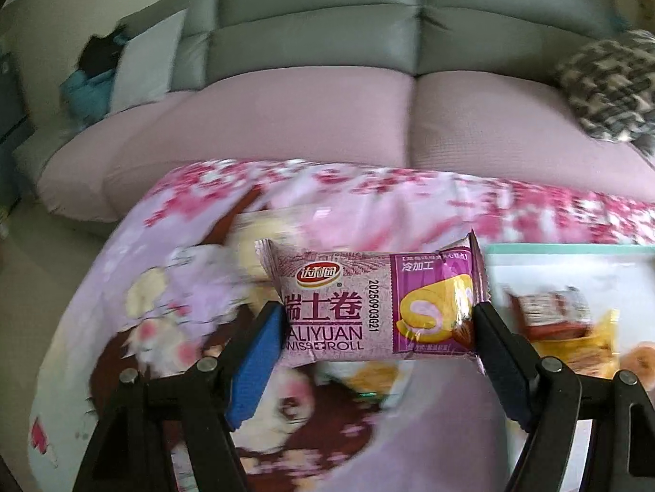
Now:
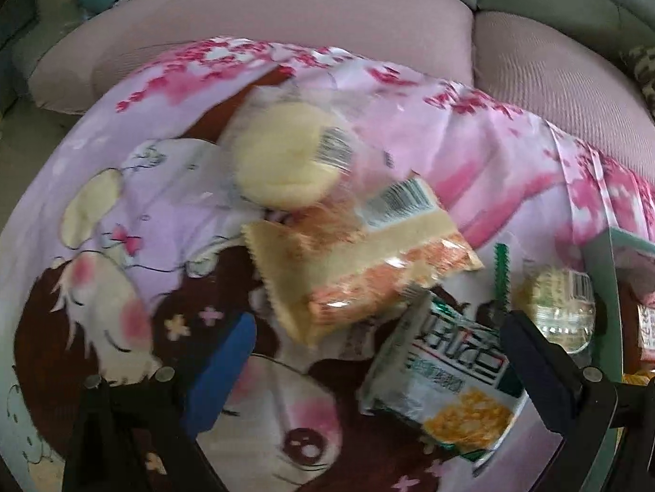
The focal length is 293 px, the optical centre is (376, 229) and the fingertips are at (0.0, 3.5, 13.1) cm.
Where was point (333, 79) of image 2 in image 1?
[292, 189]
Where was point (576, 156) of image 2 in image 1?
[481, 195]
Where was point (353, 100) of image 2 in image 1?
[304, 203]
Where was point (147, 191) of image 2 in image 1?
[186, 279]
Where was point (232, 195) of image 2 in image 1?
[239, 275]
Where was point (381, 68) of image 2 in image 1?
[324, 172]
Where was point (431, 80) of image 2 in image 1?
[359, 172]
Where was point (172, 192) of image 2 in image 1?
[202, 278]
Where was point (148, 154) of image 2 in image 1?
[181, 256]
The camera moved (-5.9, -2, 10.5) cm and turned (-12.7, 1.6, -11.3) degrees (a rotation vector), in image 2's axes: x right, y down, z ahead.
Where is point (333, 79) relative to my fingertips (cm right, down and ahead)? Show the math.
Match in image 1: (292, 189)
Lens distortion: large, but it has little effect on this depth
With the camera's turn undone = (292, 189) rotated by (12.7, -1.6, 11.3) degrees = (294, 101)
Disparity in x = 294 - 333 = -39 px
Pixels from centre = 294 - 376 = -82 px
Depth = (focal length * move right - pixels from centre * move ahead) / disparity = (293 * (-5.9) - (-82) * 10.5) / (-39) = (-1728.7 - (-861)) / (-39) = -867.7 / (-39) = 22.2 cm
Right of the camera ~ -3.6 cm
Down from the camera ~ -12.6 cm
From the fingertips = (right, down, depth) - fingertips = (-3.6, -12.6, 22.2) - (0.0, 3.5, 13.1) = (-3.6, -16.1, 9.1) cm
Is that point where the fingertips would close? no
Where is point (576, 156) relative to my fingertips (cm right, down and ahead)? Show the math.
Match in image 1: (481, 195)
Lens distortion: too large to triangulate
Depth ~ 23.0 cm
Right of the camera ~ 19.4 cm
Down from the camera ~ -7.1 cm
From the fingertips = (right, down, depth) - fingertips = (19.4, -7.1, 23.0) - (0.0, 3.5, 13.1) = (19.4, -10.6, 9.9) cm
Is that point where the fingertips would close? no
